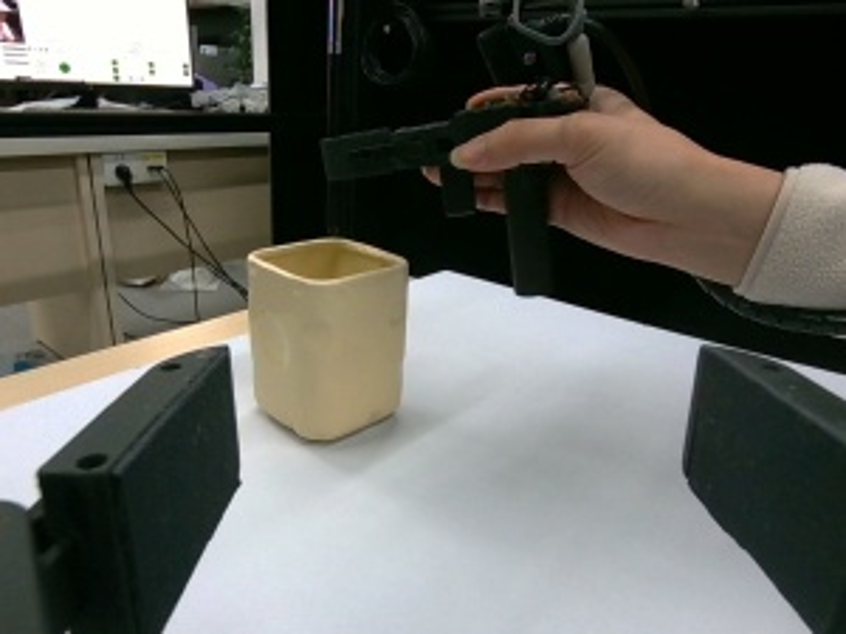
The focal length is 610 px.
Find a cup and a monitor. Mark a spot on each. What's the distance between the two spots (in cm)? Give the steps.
Cup: at (325, 283), depth ≈ 33.7 cm
Monitor: at (97, 43), depth ≈ 169.9 cm
Difference in the image plane ≈ 115.6 cm
Depth difference = 169.9 - 33.7 = 136.2 cm
Total distance = sqrt(difference in the image plane^2 + depth difference^2) = sqrt(115.6^2 + 136.2^2) = 178.6 cm
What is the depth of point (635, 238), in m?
0.323
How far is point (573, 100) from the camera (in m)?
0.318
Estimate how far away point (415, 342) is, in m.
0.546
